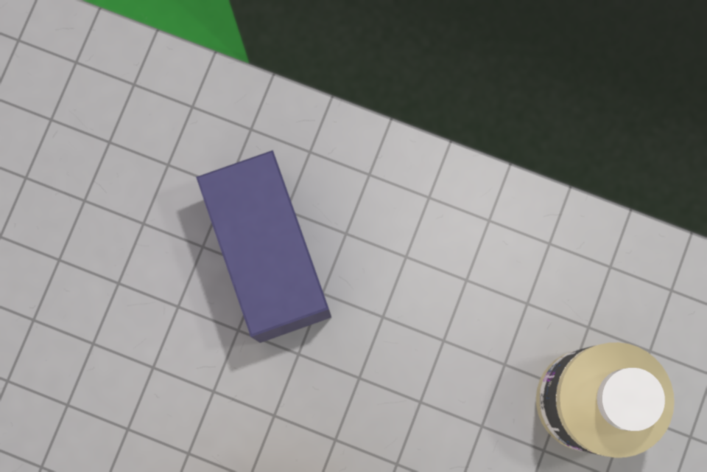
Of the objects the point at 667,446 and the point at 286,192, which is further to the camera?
the point at 667,446

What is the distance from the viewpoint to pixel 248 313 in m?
0.634

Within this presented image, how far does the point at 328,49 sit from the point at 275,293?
84.6 cm

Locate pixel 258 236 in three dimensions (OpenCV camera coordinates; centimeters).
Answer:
(-5.1, 0.0, 64.0)

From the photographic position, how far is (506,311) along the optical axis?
0.698 m

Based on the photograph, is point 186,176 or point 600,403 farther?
point 186,176

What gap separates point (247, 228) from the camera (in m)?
0.640

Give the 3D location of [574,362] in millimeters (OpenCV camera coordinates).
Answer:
(113, 65, 609)

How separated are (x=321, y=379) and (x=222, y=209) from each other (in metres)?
0.122

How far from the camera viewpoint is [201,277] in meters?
0.702

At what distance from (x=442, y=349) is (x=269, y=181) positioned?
5.75 inches

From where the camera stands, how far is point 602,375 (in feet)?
1.938

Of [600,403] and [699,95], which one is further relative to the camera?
[699,95]

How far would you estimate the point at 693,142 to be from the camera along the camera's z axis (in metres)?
1.256

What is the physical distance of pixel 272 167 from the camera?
2.116 ft

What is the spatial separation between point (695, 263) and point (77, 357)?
0.367 m

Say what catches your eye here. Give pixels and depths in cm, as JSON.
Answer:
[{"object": "block", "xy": [264, 247], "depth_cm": 63.9}]

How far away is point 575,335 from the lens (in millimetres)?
696
